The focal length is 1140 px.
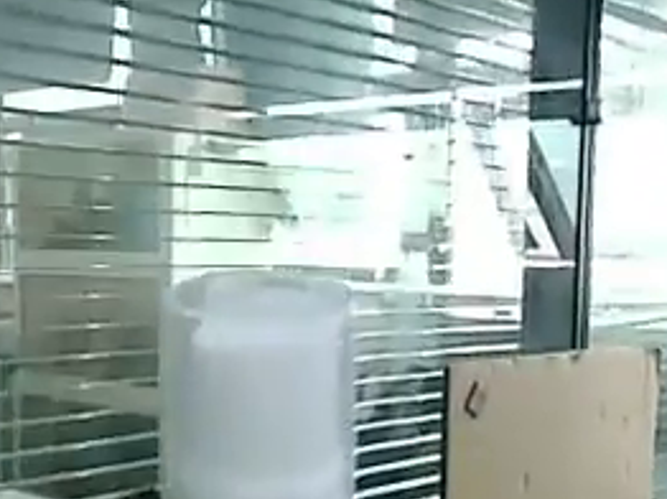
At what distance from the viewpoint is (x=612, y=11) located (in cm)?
139.1

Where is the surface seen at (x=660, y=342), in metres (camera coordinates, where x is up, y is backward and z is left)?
(-0.124, -1.530, -0.434)

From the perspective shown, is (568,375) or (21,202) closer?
(21,202)

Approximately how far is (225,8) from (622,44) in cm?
65.7

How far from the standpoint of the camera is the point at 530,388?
1260mm

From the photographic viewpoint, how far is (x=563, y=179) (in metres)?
1.322

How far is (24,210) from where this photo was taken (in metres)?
0.779

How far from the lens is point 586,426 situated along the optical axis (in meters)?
1.358

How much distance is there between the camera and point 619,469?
1428mm

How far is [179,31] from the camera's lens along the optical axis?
88.1 cm

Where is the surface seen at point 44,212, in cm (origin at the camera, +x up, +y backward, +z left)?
(2.5, -79.1, 19.9)

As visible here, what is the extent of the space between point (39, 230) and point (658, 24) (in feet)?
3.142

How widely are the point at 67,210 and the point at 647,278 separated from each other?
0.909 m

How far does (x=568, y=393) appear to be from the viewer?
4.354 ft

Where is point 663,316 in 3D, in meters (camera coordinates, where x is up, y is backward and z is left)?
(-0.090, -1.534, -0.438)

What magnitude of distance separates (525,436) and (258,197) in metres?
0.479

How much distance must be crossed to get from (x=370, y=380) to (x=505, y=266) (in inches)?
9.64

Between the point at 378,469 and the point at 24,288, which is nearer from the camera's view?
the point at 24,288

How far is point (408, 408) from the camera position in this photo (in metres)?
1.138

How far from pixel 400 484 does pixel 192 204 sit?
1.282 feet
